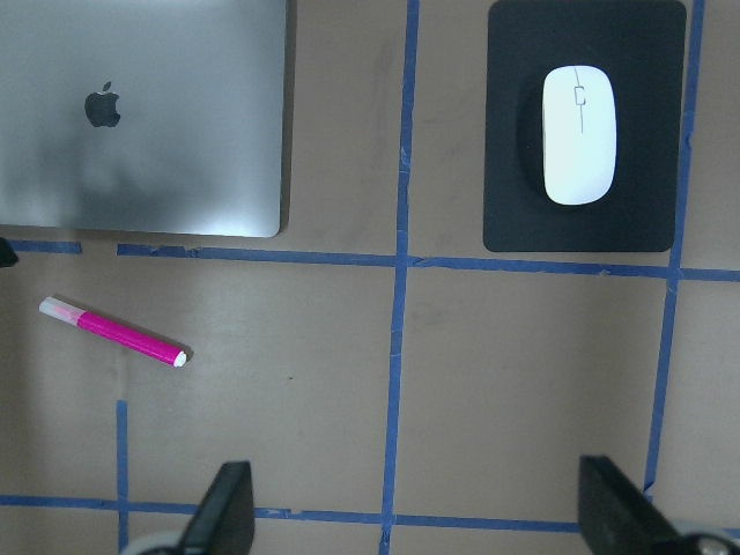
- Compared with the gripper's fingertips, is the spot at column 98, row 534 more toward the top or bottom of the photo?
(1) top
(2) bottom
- (2) bottom
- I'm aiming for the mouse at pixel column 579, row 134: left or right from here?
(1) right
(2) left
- (1) right
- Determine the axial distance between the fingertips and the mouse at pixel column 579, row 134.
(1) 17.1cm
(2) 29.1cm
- (2) 29.1cm
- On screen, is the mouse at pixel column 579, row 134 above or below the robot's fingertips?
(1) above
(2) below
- (1) above
